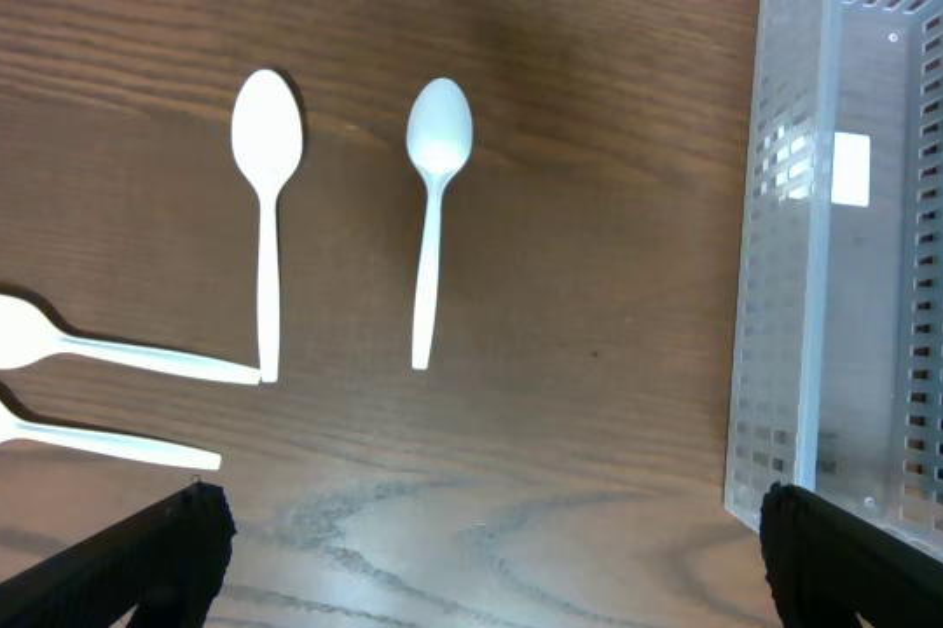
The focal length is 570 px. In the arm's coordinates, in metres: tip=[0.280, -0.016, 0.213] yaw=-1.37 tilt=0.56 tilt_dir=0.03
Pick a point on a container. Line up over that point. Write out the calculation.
Container: at (887, 386)
Where the gripper would land: (446, 411)
Gap right in the image ≈ 0.268 m
Gap up in the image ≈ 0.015 m
Image right, in the arm's axes = (cos(yaw), sin(yaw)) = (cos(-1.37), sin(-1.37)) = (0.199, -0.980)
Image up, in the arm's axes = (-sin(yaw), cos(yaw)) = (0.980, 0.199)
Move = gap right × image right + gap up × image up = 0.268 × (0.199, -0.980) + 0.015 × (0.980, 0.199) = (0.068, -0.260) m
Target = tip + move = (0.280, -0.016) + (0.068, -0.260) = (0.348, -0.276) m
Distance to move = √(0.068² + (-0.260)²) = 0.269 m
Lined up before moving (within 0.02 m)? 0.269 ≥ 0.02, so no
